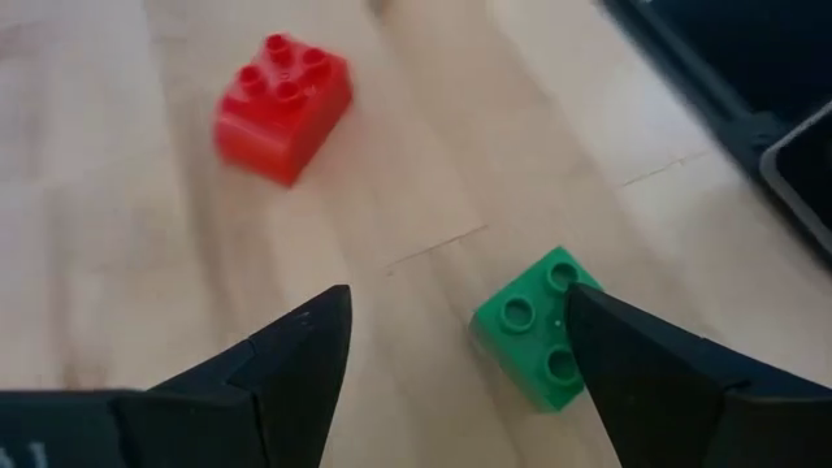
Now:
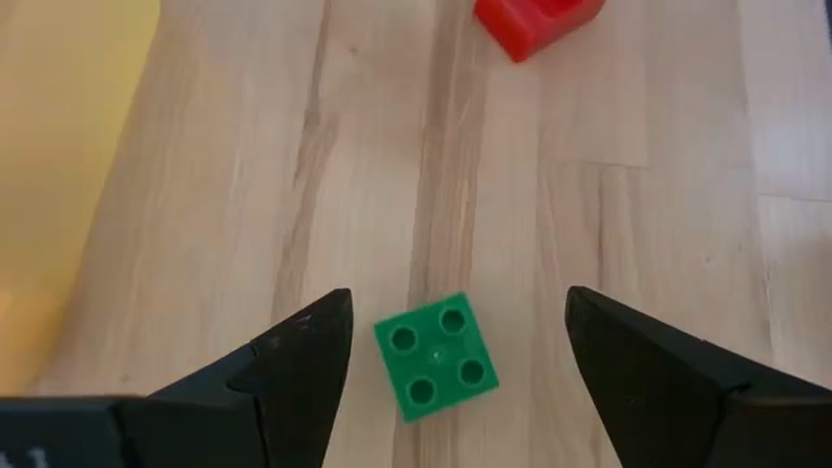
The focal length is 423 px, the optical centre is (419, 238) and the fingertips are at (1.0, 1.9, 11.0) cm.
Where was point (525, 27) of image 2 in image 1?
[273, 143]
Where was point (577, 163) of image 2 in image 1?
[402, 263]
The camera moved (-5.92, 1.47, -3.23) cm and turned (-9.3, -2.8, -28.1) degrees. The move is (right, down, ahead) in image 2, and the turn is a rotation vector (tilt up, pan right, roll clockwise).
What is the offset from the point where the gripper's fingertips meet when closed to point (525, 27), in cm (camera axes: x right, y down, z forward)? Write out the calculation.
Match in image 1: (273, 143)
Lens distortion: small
Corrected for the turn = (273, 143) rotated by (9.3, 2.8, 28.1) degrees = (368, 15)
Shift in x = 368 - 525 = -157 px
Pixels from centre = 368 - 419 = -51 px
Depth = (focal length * move right - pixels from centre * move ahead) / shift = (423 * (-5.92) - (-51) * (-3.23)) / (-157) = (-2504.16 - 164.73) / (-157) = -2668.89 / (-157) = 17.0 cm
Right of the camera = (x - centre x) * depth / focal length = (525 - 419) * 17.0 / 423 = 4.3 cm
Down from the camera = (y - centre y) * depth / focal length = (27 - 238) * 17.0 / 423 = -8.5 cm
Offset = (right, down, depth) - fingertips = (4.3, -8.5, 17.0) - (1.0, 1.9, 11.0) = (3.3, -10.4, 6.0) cm
Between the fingers? no
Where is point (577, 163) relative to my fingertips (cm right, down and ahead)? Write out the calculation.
Match in image 1: (402, 263)
Lens distortion: small
Corrected for the turn = (402, 263) rotated by (9.3, 2.8, 28.1) degrees = (429, 191)
Shift in x = 429 - 577 = -148 px
Pixels from centre = 429 - 419 = 10 px
Depth = (focal length * move right - pixels from centre * move ahead) / shift = (423 * (-5.92) - 10 * (-3.23)) / (-148) = (-2504.16 - (-32.3)) / (-148) = -2471.86 / (-148) = 16.7 cm
Right of the camera = (x - centre x) * depth / focal length = (577 - 419) * 16.7 / 423 = 6.2 cm
Down from the camera = (y - centre y) * depth / focal length = (163 - 238) * 16.7 / 423 = -3.0 cm
Offset = (right, down, depth) - fingertips = (6.2, -3.0, 16.7) - (1.0, 1.9, 11.0) = (5.2, -4.9, 5.7) cm
Between the fingers? no
